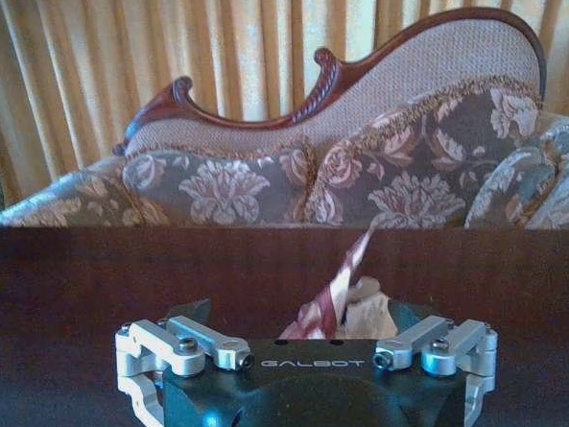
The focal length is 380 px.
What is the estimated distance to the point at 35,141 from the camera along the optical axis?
2.162m

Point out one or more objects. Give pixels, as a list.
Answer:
- reddish wrapper (336,288)

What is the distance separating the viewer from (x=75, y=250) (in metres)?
0.376

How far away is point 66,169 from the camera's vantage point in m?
2.217

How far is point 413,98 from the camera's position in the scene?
127.4 cm

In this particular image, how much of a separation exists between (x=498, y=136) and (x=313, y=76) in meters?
1.024

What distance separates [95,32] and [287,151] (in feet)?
4.391

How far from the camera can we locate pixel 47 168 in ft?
7.265

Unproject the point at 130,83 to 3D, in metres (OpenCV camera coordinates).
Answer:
(-0.827, -0.704, 2.020)

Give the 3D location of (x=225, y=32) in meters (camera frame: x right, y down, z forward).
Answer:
(-0.293, -0.909, 1.884)

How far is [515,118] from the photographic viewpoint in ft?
3.809

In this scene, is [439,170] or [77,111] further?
[77,111]

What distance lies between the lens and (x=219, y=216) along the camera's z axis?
1339mm

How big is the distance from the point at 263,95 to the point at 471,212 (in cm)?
124.1

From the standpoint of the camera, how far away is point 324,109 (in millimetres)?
1478

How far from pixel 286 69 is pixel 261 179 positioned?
861 millimetres

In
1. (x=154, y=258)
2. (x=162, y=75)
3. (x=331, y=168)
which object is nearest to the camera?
(x=154, y=258)

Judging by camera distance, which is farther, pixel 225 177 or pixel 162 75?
pixel 162 75
